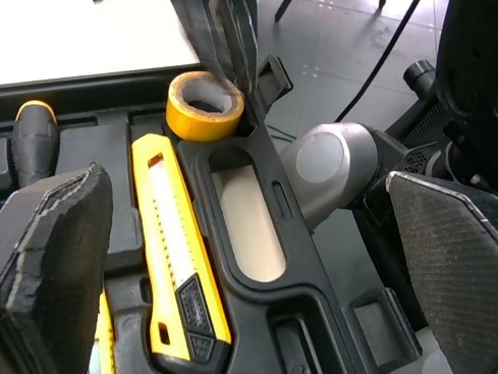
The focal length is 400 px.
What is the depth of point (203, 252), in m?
0.20
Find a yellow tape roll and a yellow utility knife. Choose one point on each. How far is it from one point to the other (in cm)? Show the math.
Yellow tape roll: at (191, 90), depth ≈ 24.7 cm
Yellow utility knife: at (189, 329), depth ≈ 18.6 cm
Gap across the image ≈ 12.9 cm
Depth gap = 24.7 − 18.6 = 6.1 cm
Distance = √(gap across the image² + depth gap²) = √(12.9² + 6.1²) = 14.3 cm
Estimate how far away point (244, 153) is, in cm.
24.2
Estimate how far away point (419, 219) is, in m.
0.09
